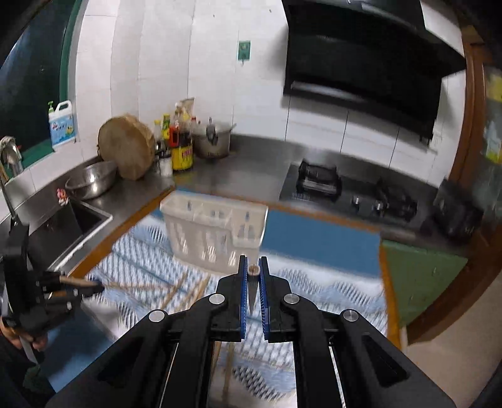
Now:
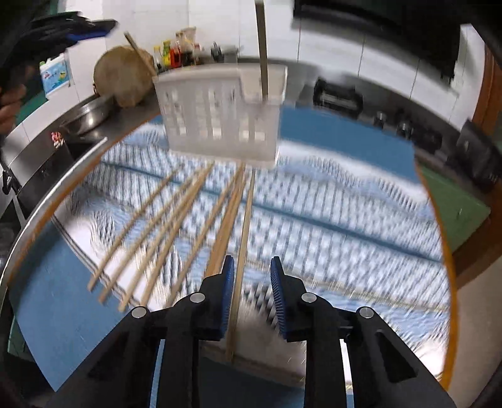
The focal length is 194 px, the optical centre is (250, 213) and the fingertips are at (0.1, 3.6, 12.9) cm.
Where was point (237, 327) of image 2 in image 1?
[229, 389]
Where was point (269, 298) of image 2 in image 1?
[247, 374]
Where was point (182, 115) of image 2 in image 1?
[185, 238]
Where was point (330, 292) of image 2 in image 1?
[287, 371]
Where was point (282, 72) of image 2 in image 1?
[262, 211]
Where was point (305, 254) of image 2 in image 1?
[271, 348]
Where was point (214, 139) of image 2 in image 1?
[210, 262]
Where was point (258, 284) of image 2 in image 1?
[241, 366]
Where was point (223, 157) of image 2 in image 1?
[217, 272]
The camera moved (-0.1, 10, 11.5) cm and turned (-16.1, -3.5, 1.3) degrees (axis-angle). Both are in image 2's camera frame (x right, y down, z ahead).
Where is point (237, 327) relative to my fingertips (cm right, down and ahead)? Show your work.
In image 1: (229, 389)
Lens distortion: too large to triangulate
Depth ≈ 15.3 cm
Right of the camera ≈ -1.1 cm
Down from the camera ≈ 10.2 cm
From the fingertips = (right, down, depth) − fingertips = (-1.1, 10.2, 15.3) − (0.1, 3.6, 12.9) = (-1.2, 6.6, 2.4) cm
Is that point where the fingertips would close? no
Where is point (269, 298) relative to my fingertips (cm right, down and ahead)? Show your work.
In image 1: (247, 374)
Lens distortion: too large to triangulate
Depth ≈ 17.1 cm
Right of the camera ≈ 1.8 cm
Down from the camera ≈ 8.1 cm
From the fingertips = (right, down, depth) − fingertips = (1.8, 8.1, 17.1) − (0.1, 3.6, 12.9) = (1.7, 4.5, 4.2) cm
Is that point where the fingertips would close? no
